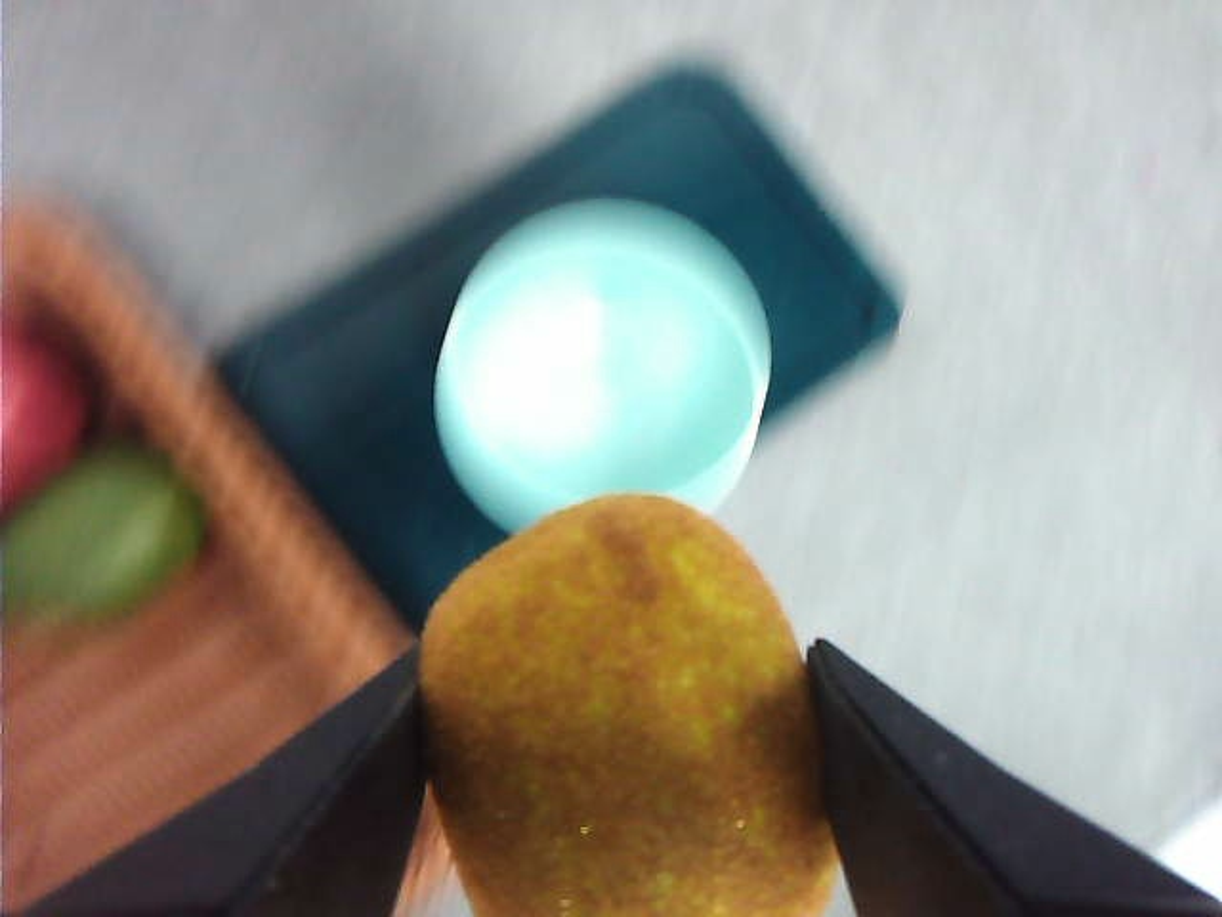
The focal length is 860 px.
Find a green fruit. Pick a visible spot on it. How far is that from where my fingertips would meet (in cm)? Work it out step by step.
Where the fingertips would meet: at (632, 668), depth ≈ 12.3 cm
Green fruit: at (96, 543), depth ≈ 30.2 cm
Forward = object depth - fingertip depth = 30.2 - 12.3 = 17.9 cm
Right of the fingertips ≈ -18.5 cm
Down from the fingertips ≈ -0.1 cm
Straight-line distance = sqrt(forward^2 + right^2 + down^2) = sqrt(17.9^2 + (-18.5)^2 + (-0.1)^2) = 25.7 cm
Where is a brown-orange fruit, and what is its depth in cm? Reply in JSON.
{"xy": [621, 736], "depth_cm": 9.6}
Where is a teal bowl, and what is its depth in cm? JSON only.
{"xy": [604, 363], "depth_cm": 36.5}
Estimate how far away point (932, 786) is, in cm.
8.4
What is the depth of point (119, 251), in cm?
37.2
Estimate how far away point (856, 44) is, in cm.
41.1
